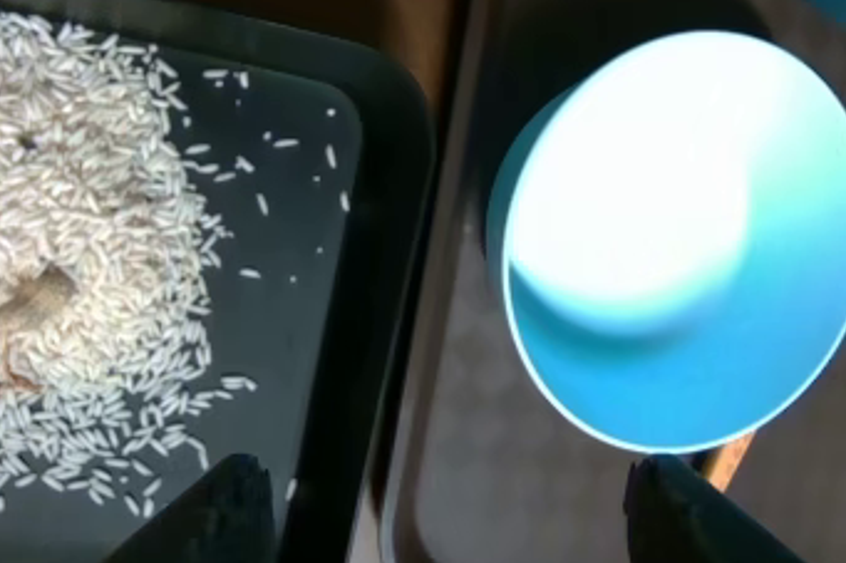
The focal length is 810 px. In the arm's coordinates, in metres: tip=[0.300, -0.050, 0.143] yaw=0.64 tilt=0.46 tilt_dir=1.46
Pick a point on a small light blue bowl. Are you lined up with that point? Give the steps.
Small light blue bowl: at (678, 363)
Spot straight below the gripper: (279, 265)
Gap right in the picture: about 0.125 m
Gap up in the picture: about -0.036 m
Picture right, in the arm's axes = (cos(yaw), sin(yaw)) = (cos(0.64), sin(0.64)) = (0.802, 0.597)
Picture up, in the arm's axes = (-sin(yaw), cos(yaw)) = (-0.597, 0.802)
Move = gap right * picture right + gap up * picture up = 0.125 * (0.802, 0.597) + (-0.036) * (-0.597, 0.802) = (0.122, 0.046) m
New position = tip + move = (0.300, -0.050) + (0.122, 0.046) = (0.422, -0.004) m
Distance to move = sqrt(0.122^2 + 0.046^2) = 0.130 m
Lined up (within 0.02 m)? 0.130 >= 0.02, so no
